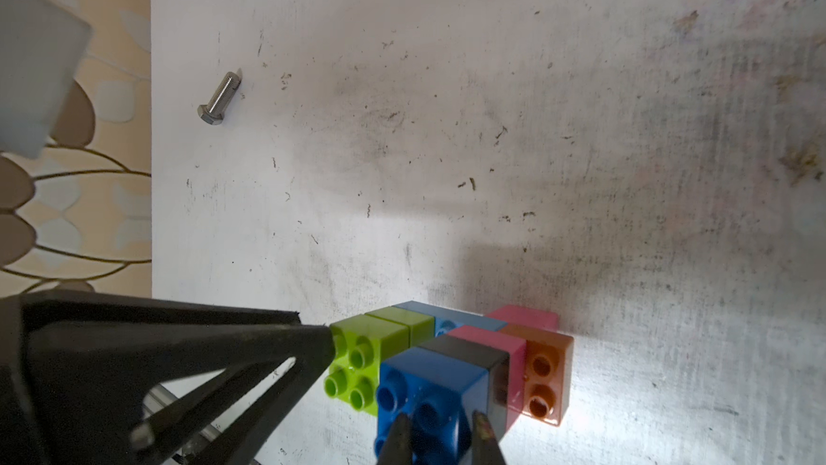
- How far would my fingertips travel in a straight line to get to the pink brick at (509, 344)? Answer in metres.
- roughly 0.049 m
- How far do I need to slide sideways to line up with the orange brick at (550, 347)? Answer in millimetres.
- right 45 mm
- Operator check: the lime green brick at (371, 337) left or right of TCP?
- left
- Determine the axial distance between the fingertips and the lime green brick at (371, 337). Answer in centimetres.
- roughly 5.5 cm
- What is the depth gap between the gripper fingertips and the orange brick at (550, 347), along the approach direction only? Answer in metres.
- roughly 0.042 m
